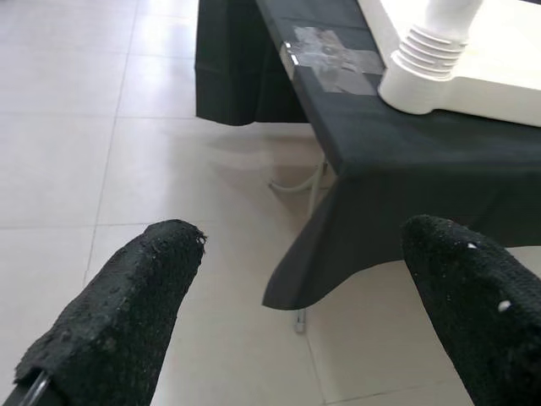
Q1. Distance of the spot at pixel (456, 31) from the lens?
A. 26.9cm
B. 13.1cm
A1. A.

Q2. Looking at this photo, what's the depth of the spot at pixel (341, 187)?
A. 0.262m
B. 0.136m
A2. A.

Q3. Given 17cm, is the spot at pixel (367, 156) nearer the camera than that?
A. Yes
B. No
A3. B.

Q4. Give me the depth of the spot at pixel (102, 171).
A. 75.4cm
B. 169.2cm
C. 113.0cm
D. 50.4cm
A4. C.

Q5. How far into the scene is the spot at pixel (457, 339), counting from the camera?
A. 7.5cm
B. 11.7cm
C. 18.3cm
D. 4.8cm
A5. A.

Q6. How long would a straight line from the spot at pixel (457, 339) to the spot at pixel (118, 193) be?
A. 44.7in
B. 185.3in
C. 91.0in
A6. A.

